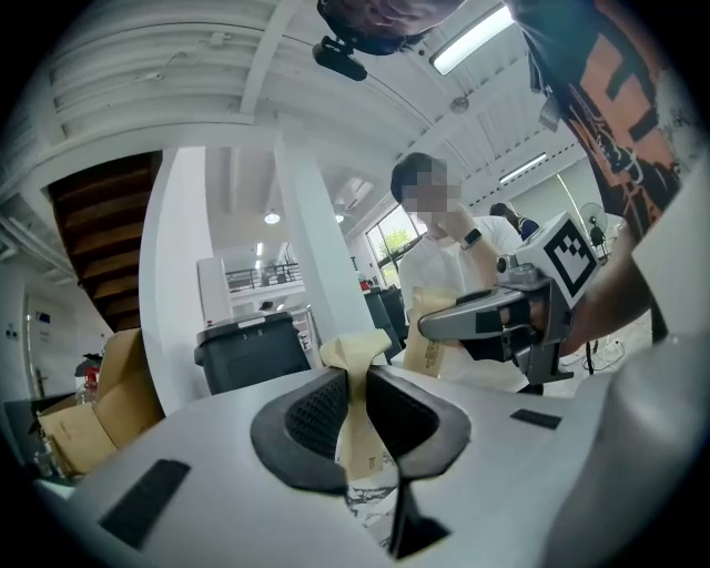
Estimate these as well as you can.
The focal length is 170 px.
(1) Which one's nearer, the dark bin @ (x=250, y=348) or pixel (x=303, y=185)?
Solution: The dark bin @ (x=250, y=348).
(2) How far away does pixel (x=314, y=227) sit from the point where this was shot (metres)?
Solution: ~0.832m.
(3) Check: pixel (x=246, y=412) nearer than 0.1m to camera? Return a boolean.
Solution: True
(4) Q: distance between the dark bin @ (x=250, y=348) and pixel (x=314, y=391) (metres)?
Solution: ~0.864m.
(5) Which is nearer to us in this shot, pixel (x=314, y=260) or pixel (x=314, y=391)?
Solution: Pixel (x=314, y=391).
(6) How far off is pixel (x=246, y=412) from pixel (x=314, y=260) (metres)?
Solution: ~0.766m.
